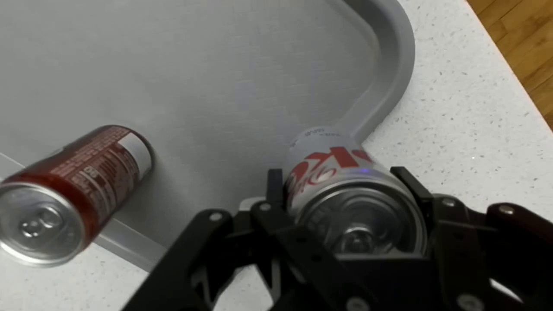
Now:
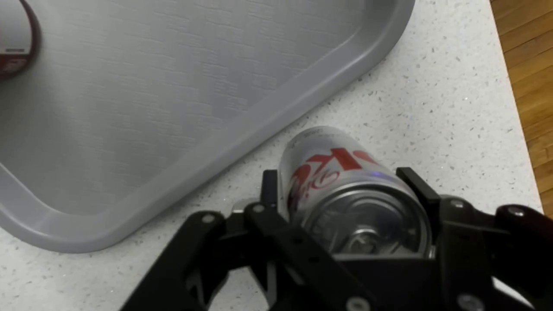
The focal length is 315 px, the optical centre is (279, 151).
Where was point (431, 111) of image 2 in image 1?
[452, 119]
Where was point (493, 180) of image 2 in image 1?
[522, 157]
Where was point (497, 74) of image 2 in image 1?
[503, 74]
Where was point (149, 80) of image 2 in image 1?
[230, 159]
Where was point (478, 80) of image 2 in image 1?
[487, 84]
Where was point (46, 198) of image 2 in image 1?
hidden
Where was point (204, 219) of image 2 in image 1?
on the gripper
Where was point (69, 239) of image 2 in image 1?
hidden
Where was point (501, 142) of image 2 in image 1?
[522, 125]
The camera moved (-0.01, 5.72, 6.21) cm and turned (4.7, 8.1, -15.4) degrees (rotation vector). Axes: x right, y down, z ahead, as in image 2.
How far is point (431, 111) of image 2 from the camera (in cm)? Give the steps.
Match in image 1: (452, 119)
Lens distortion: small
Corrected for the turn = (452, 119) rotated by (-4.7, -8.1, 15.4) degrees = (397, 184)
Shift in y = 184 - 111 = 73 px
Pixels from centre = 184 - 151 = 33 px
Depth = (focal length × move down - pixels from centre × move ahead) / shift = (315 × 5.72 - 33 × 6.21) / 73 = (1801.8 - 204.93) / 73 = 1596.87 / 73 = 21.9 cm
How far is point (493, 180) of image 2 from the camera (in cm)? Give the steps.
Match in image 1: (522, 157)
Lens distortion: small
Corrected for the turn = (522, 157) rotated by (-4.7, -8.1, 15.4) degrees = (448, 235)
Shift in y = 235 - 180 = 55 px
Pixels from centre = 235 - 151 = 84 px
Depth = (focal length × move down - pixels from centre × move ahead) / shift = (315 × 5.72 - 84 × 6.21) / 55 = (1801.8 - 521.64) / 55 = 1280.16 / 55 = 23.3 cm
